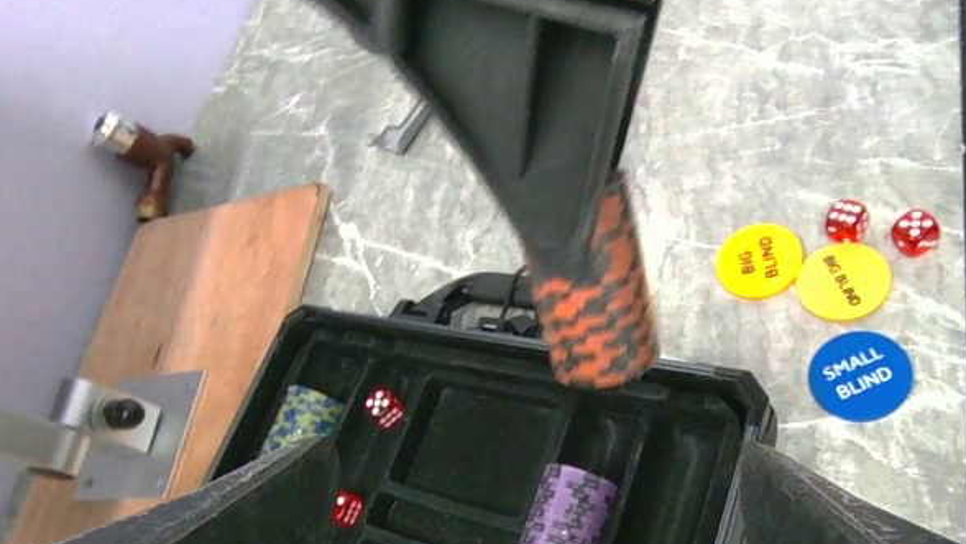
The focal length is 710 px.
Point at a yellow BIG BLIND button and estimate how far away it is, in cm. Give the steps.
Position in the image: (761, 253)
Edges: (715, 261), (800, 261)
Span in the image = 800 − 715 = 85 px
True span ≈ 4.8 cm
Depth = focal length × true span / span in the image = 710 × 4.8 / 85 = 40.1 cm
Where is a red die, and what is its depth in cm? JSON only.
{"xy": [915, 230], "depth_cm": 36.0}
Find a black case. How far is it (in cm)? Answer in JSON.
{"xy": [441, 472], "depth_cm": 42.4}
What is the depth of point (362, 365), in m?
0.476
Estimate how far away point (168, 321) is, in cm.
58.6
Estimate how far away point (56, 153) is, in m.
0.624
